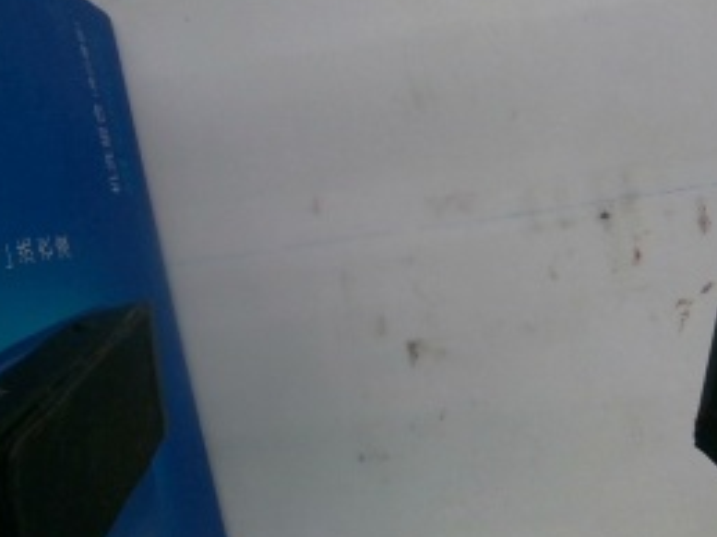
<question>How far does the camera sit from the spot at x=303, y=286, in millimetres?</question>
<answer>203 mm</answer>
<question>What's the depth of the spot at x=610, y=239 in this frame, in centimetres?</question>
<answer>19.7 cm</answer>
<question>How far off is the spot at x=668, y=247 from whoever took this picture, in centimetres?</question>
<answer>19.6 cm</answer>
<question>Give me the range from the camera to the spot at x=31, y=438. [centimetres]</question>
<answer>6.3 cm</answer>
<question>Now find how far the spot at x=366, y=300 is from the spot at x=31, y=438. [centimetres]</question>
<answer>14.5 cm</answer>
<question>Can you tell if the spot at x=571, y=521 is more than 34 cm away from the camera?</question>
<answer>no</answer>
